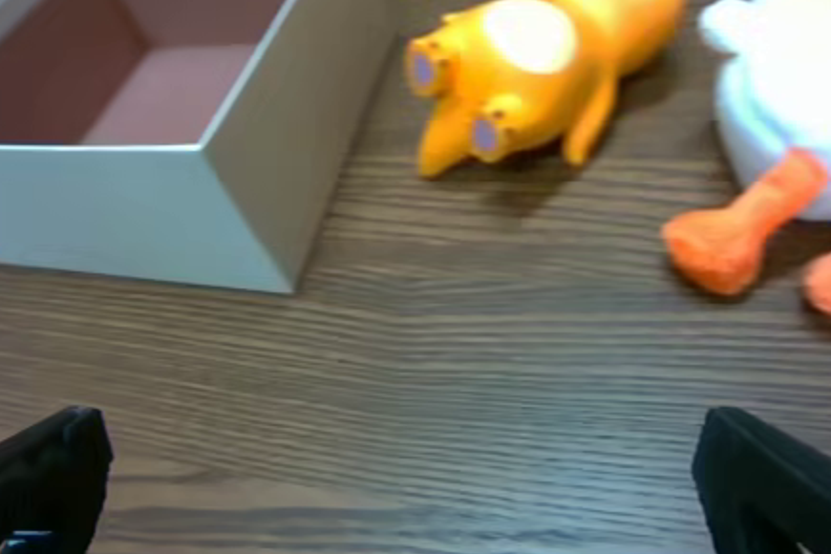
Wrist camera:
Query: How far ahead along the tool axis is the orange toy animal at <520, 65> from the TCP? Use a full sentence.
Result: Ignoring sideways offset, the orange toy animal at <520, 65> is ahead of the fingertips along the gripper's pointing direction by 0.177 metres.
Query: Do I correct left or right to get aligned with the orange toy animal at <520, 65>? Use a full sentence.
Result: The lateral correction needed for the orange toy animal at <520, 65> is to the right.
